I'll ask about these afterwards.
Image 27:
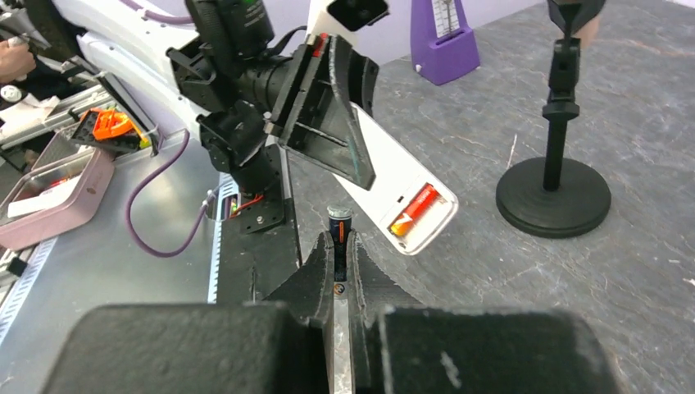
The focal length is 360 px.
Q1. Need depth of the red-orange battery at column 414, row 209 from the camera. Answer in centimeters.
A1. about 24.6 centimeters

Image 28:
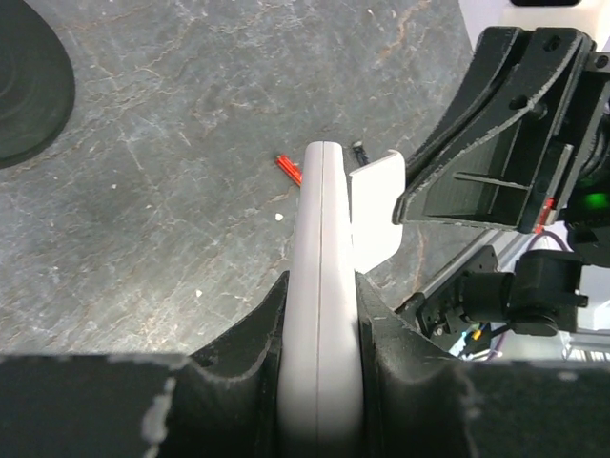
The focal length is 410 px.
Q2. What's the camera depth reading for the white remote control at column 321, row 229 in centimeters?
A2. about 11.6 centimeters

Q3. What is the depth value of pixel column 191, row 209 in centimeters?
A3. about 31.9 centimeters

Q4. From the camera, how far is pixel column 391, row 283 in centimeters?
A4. about 45.2 centimeters

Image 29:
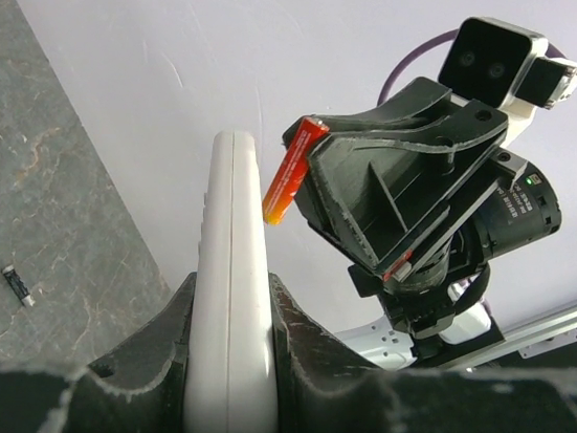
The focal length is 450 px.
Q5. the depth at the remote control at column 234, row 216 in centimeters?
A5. about 12.2 centimeters

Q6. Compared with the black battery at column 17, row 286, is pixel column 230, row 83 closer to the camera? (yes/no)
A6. no

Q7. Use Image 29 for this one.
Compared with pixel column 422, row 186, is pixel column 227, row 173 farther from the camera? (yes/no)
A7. no

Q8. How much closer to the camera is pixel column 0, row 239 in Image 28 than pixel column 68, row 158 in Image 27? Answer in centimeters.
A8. 51.3 centimeters

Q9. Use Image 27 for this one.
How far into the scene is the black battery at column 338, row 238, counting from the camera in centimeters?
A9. about 13.2 centimeters

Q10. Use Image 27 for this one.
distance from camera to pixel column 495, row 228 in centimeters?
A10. about 40.4 centimeters

